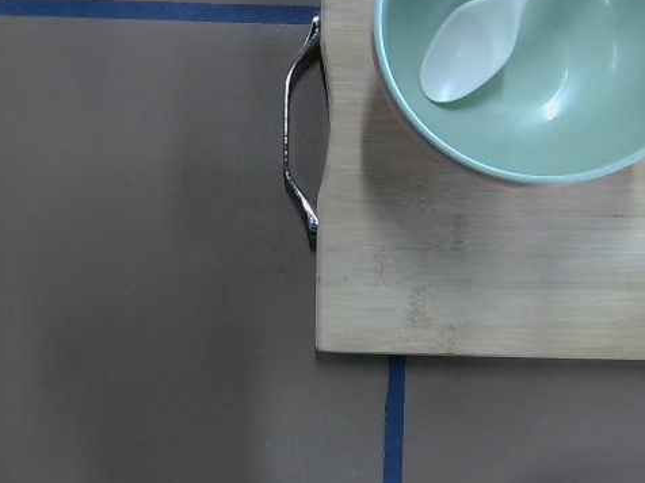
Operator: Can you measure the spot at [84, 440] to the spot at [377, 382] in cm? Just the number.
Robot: 16
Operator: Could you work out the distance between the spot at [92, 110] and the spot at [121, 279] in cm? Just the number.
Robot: 9
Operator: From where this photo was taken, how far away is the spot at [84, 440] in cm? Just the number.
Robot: 33
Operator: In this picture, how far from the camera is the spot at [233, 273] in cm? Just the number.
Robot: 33
